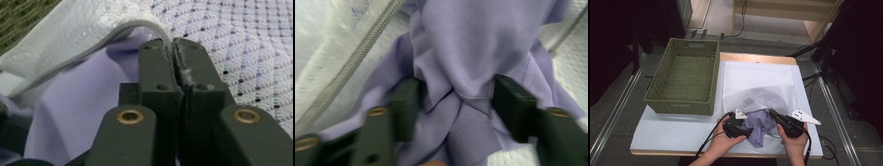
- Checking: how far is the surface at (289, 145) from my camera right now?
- about 6.3 cm
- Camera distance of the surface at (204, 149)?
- about 8.2 cm
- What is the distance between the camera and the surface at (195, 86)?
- about 8.0 cm
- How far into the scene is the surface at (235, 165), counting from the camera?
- about 6.5 cm
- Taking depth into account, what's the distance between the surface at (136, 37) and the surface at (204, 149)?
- about 6.8 cm
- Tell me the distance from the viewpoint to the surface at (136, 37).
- about 13.7 cm
